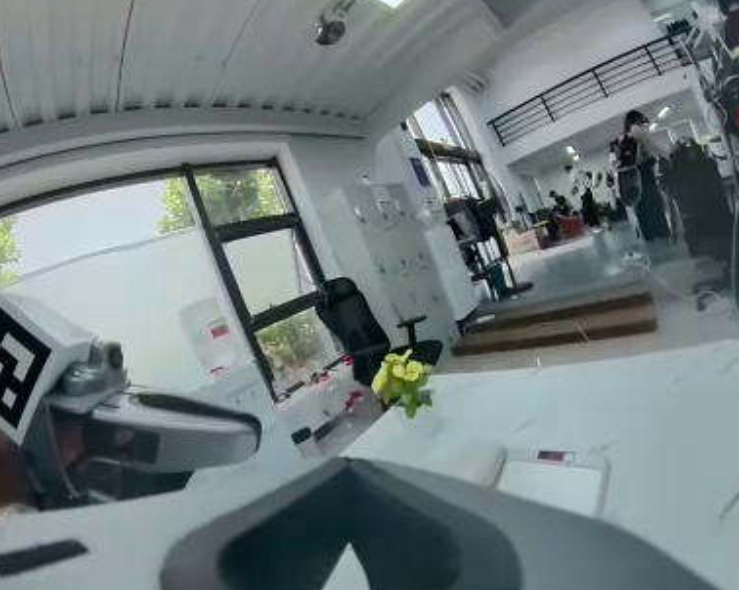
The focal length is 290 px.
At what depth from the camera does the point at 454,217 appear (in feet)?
14.136

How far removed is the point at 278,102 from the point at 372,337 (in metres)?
2.357

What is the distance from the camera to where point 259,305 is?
8.513ft

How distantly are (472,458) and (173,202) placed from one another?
2.820 metres

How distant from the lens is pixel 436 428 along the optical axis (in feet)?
1.696

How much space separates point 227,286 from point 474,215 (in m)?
3.541

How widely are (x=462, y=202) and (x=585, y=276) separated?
2097 mm

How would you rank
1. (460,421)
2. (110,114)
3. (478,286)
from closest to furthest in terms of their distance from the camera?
(460,421)
(110,114)
(478,286)

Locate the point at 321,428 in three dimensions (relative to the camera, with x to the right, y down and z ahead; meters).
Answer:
(-0.375, 1.055, 2.173)

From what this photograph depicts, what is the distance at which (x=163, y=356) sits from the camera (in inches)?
76.86

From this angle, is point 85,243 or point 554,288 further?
point 554,288

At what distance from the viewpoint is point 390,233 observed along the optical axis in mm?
2699

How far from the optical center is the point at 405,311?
259.9cm

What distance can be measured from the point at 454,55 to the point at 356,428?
3.550 m

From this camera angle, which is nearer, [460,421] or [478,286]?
[460,421]

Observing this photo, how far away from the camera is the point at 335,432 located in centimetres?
220.8

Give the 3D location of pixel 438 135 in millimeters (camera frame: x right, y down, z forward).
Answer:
(1264, -2902, 5028)

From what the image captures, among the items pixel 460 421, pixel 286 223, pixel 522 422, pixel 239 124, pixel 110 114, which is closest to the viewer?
pixel 522 422

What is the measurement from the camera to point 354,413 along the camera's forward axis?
2288mm

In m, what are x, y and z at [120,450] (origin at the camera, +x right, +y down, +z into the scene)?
(-0.142, 0.087, 0.123)

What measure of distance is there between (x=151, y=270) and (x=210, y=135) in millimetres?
1239

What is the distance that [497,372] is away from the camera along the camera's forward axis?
63.8 centimetres

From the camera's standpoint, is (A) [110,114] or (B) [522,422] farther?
(A) [110,114]
